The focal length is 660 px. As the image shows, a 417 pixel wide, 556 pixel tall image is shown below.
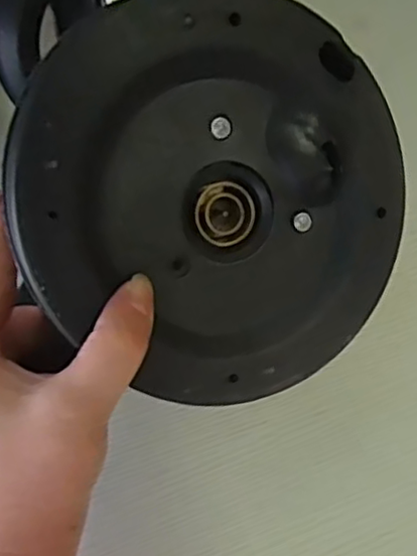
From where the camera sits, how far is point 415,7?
0.550 metres

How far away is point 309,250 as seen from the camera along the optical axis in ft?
0.895

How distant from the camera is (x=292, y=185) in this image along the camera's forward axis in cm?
26.6

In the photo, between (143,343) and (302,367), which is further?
(302,367)

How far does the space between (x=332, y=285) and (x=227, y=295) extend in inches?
1.78

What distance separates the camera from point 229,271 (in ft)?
0.876

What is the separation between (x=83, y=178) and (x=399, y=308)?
0.707ft

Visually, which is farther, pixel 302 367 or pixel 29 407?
pixel 302 367

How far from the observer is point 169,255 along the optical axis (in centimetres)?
25.9

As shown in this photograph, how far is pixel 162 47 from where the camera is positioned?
0.787 feet

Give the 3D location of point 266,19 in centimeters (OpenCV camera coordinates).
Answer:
(2.2, -8.9, 25.1)

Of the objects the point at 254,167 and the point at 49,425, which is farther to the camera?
the point at 254,167

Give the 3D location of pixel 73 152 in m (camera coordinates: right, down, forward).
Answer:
(-0.043, -0.039, 0.236)

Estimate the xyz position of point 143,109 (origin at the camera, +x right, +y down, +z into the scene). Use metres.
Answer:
(-0.021, -0.056, 0.245)

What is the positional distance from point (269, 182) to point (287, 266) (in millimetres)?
33

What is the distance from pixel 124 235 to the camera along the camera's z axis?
0.822ft

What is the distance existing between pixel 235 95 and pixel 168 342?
0.094 meters

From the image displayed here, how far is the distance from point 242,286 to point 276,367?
0.120 ft

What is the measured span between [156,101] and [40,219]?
0.057 metres

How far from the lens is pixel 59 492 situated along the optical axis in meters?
0.244

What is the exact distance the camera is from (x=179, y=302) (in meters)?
0.261
